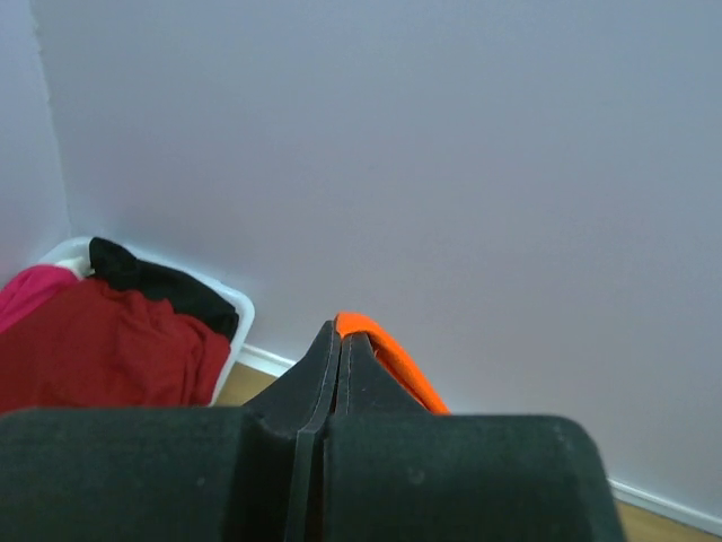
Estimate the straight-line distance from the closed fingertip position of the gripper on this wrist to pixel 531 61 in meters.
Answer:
0.320

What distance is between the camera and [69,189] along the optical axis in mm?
537

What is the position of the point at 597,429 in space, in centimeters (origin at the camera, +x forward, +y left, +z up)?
(66.2, -35.3, -23.2)

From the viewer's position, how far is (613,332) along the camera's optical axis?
1.744ft

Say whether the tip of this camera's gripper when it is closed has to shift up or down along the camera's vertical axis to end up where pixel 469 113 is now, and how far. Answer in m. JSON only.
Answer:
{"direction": "up", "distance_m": 0.164}

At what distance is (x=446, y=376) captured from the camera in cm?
64.6

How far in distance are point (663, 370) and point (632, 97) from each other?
0.369 m

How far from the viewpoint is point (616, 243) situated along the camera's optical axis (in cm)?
45.1

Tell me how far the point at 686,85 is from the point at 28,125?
61.0 centimetres

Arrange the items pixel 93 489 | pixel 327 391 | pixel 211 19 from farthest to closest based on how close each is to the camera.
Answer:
pixel 211 19 → pixel 327 391 → pixel 93 489

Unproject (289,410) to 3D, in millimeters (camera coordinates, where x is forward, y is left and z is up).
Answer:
(76, 13, -23)

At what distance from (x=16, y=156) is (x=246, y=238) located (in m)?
0.245

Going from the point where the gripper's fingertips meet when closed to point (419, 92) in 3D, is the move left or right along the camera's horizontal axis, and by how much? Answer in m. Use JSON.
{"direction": "right", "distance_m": 0.055}

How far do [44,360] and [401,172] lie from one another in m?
0.407

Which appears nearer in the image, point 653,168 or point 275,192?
point 653,168

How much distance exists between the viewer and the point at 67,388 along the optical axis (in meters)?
0.427

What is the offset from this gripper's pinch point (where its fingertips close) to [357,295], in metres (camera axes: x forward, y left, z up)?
(0.421, 0.003, -0.005)

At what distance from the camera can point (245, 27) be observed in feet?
1.240

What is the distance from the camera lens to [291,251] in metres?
0.540

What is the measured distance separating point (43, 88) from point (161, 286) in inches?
9.62

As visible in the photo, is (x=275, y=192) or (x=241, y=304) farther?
(x=241, y=304)

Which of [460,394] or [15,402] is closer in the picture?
[15,402]

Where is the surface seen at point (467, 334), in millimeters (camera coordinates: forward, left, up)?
(580, -136, -77)

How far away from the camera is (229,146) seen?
45.8 cm

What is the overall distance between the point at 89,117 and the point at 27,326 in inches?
9.15

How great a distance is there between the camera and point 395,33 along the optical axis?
0.361 metres

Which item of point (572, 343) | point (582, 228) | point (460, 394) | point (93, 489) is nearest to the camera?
point (93, 489)
